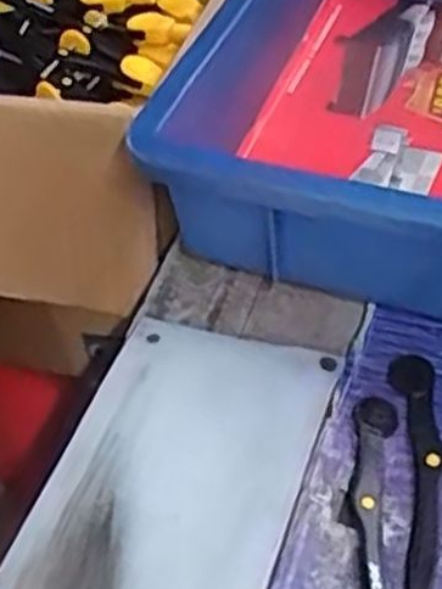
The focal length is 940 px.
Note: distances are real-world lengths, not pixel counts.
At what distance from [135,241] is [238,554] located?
18.0 centimetres

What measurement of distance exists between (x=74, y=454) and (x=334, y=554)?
109 millimetres

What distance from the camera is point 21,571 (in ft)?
1.15

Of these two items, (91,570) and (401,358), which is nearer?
(91,570)

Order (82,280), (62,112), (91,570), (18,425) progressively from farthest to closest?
1. (18,425)
2. (82,280)
3. (62,112)
4. (91,570)

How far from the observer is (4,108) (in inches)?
17.50

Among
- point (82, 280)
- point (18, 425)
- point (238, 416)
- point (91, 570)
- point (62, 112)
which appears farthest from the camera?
point (18, 425)

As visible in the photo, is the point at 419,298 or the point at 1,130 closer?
the point at 419,298

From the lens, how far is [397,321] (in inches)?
16.51

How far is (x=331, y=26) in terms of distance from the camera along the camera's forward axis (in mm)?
569

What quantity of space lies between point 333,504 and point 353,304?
10.0 cm

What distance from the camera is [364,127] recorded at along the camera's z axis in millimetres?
500

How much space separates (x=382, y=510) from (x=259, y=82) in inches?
11.37

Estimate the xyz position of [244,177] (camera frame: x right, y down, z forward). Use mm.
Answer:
(9, -48, 376)

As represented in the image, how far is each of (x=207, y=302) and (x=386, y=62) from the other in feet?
0.65

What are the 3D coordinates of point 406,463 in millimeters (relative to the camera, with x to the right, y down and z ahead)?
(73, 66, 371)

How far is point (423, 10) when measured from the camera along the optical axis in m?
0.56

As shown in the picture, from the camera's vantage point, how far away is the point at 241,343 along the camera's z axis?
1.342ft

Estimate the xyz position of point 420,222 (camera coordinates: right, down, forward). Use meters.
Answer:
(0.076, -0.028, 0.353)

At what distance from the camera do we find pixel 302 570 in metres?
0.34

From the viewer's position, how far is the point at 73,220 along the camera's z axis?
1.542 feet

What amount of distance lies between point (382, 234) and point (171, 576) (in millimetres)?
151
